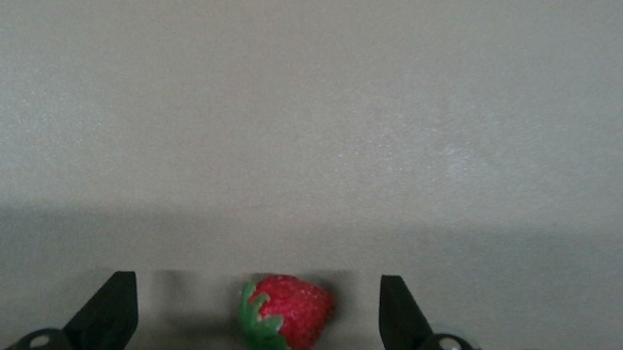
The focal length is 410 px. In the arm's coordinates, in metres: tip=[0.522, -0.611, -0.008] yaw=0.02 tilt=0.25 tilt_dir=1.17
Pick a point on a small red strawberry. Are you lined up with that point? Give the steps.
Small red strawberry: at (285, 311)
Spot straight below the gripper: (259, 298)
Error right in the picture ~ 0.009 m
Error up in the picture ~ -0.001 m
Picture right, in the arm's axes = (cos(yaw), sin(yaw)) = (cos(0.02), sin(0.02)) = (1.000, 0.020)
Picture up, in the arm's axes = (-sin(yaw), cos(yaw)) = (-0.020, 1.000)
Move = error right * picture right + error up * picture up = 0.009 * (1.000, 0.020) + (-0.001) * (-0.020, 1.000) = (0.009, -0.001) m
New position = tip + move = (0.522, -0.611) + (0.009, -0.001) = (0.531, -0.612) m
Distance to move = sqrt(0.009**2 + (-0.001)**2) = 0.009 m
Lined up (within 0.02 m)? 0.009 < 0.02, so yes
